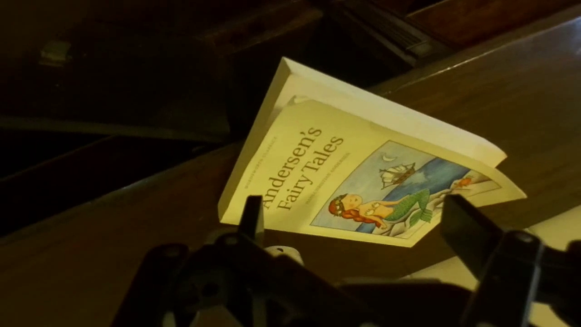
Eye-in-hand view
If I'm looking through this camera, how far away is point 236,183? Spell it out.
two hundred thirty-one millimetres
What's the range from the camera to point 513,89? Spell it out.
two hundred sixty-seven millimetres
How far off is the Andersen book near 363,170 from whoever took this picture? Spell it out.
two hundred thirty-eight millimetres
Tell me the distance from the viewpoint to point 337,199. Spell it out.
two hundred sixty-two millimetres
